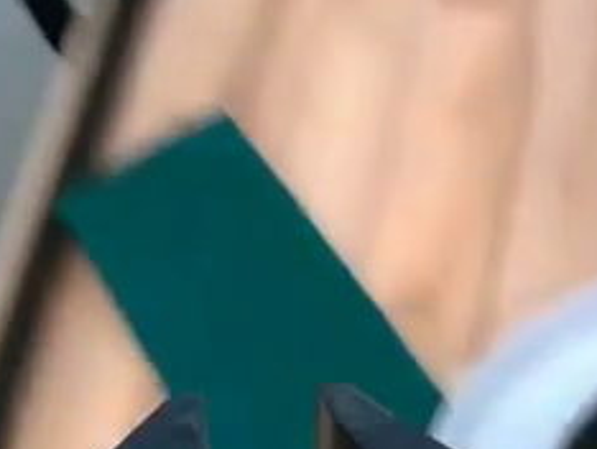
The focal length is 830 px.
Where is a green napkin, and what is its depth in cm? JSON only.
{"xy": [233, 309], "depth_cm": 45.1}
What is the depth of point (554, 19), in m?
0.47
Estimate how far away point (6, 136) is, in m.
1.60
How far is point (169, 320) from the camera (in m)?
0.46
